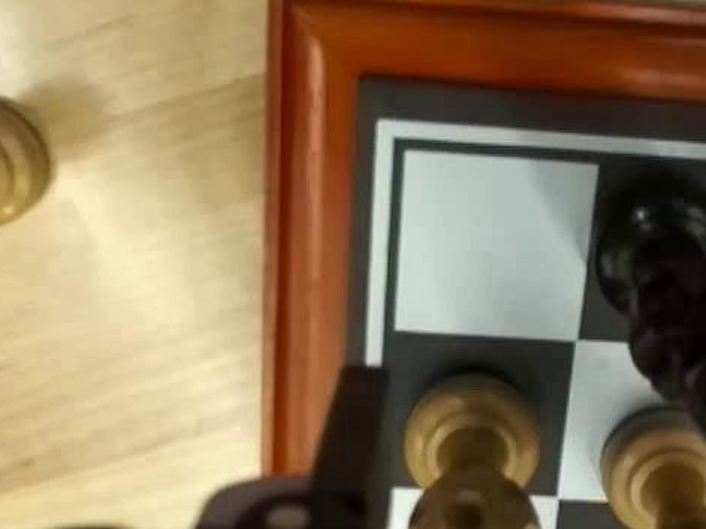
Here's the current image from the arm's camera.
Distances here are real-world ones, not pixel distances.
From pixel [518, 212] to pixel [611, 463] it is 60 millimetres.
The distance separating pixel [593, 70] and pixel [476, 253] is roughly 45 millimetres.
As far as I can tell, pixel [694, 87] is 218 millimetres from the camera.
